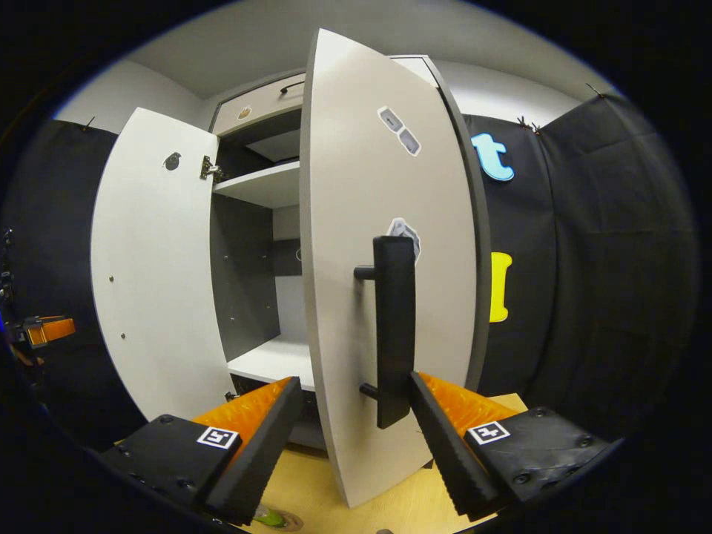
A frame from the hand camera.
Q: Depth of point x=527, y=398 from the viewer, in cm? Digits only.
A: 78.4
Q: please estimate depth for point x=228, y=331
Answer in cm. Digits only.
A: 45.4
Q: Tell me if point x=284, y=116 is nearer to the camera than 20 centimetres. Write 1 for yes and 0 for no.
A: 0
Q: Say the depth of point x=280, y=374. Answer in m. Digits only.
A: 0.413
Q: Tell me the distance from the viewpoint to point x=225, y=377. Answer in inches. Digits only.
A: 16.3
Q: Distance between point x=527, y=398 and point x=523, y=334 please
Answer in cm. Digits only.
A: 44.7
